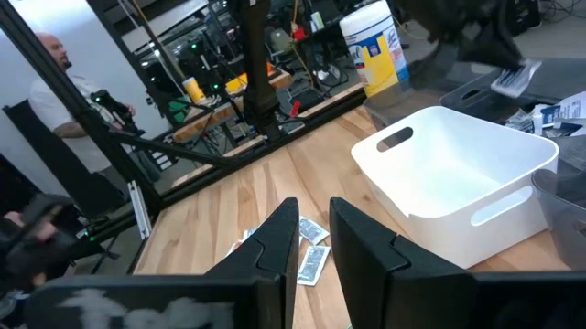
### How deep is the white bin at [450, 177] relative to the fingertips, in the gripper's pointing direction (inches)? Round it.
The approach-axis offset between the TCP and the white bin at [450, 177] is 10 in.

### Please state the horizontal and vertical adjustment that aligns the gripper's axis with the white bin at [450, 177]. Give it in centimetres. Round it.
Aligning the claw with the white bin at [450, 177] in the tool frame takes 20 cm to the right and 10 cm down.

